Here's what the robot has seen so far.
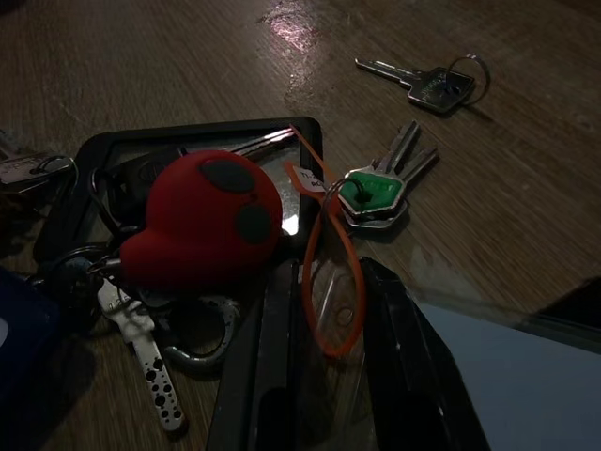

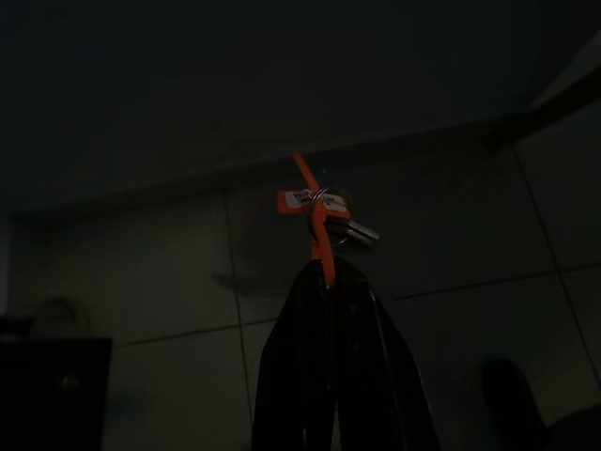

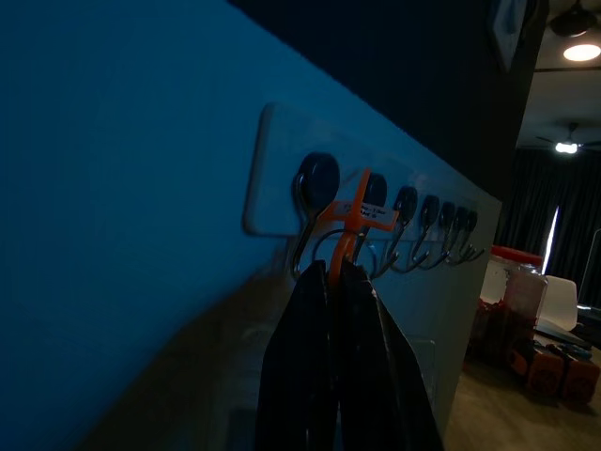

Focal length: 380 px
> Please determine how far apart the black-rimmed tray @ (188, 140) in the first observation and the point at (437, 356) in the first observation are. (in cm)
13.6 centimeters.
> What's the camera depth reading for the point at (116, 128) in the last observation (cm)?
7.0 centimeters.
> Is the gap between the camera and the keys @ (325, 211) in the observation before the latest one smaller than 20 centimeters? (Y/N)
Y.
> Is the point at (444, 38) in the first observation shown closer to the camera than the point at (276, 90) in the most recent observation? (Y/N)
N.
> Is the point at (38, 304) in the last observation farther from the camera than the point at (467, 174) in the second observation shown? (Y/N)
N.
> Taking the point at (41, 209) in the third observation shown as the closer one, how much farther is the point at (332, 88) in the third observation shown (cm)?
5.5 centimeters.
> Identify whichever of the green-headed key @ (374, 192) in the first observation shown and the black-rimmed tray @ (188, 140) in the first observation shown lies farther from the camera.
The black-rimmed tray.
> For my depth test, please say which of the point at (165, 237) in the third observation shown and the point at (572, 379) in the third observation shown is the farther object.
The point at (572, 379) in the third observation shown.
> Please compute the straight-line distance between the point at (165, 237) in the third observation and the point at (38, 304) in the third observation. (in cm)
2.7 centimeters.
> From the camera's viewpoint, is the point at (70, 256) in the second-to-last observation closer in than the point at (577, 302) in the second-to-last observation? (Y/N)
N.
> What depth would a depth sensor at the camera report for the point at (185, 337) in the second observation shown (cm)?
68.6 centimeters.
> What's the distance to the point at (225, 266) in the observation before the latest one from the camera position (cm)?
71.0 centimeters.
